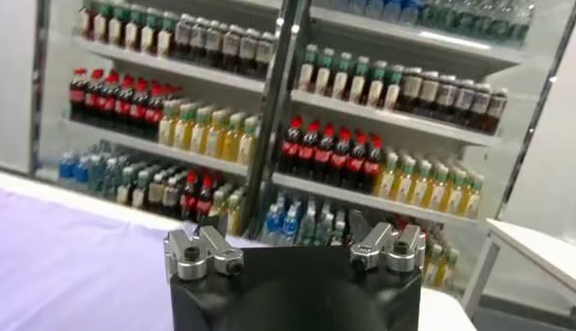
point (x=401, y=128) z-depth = 159 centimetres
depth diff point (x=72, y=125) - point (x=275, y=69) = 22 centimetres
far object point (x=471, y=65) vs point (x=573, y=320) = point (x=573, y=320)
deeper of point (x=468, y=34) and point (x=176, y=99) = point (x=176, y=99)
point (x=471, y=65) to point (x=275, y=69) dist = 93 centimetres
